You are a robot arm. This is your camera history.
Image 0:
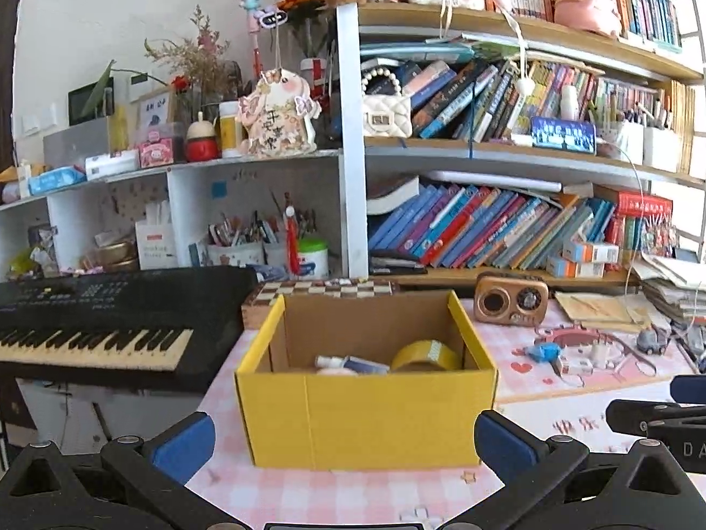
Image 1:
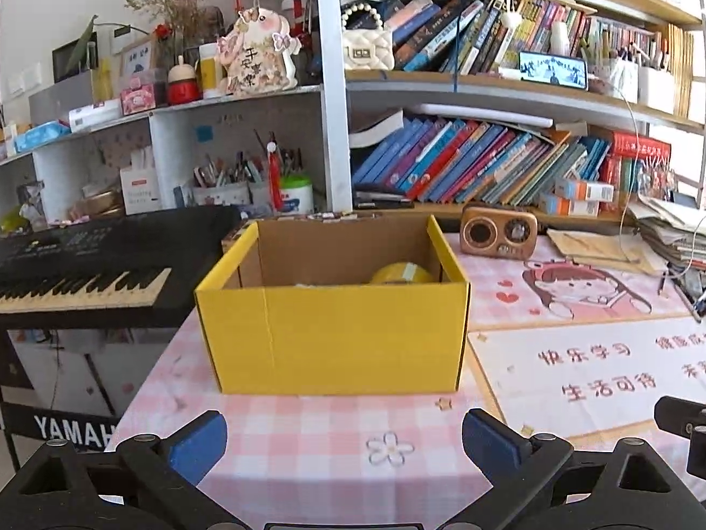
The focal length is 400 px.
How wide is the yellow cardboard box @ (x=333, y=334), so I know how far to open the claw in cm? 23.8
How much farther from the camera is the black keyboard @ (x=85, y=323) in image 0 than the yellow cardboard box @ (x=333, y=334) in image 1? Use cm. 33.5
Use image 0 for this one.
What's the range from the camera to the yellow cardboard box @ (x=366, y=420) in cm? 36.1
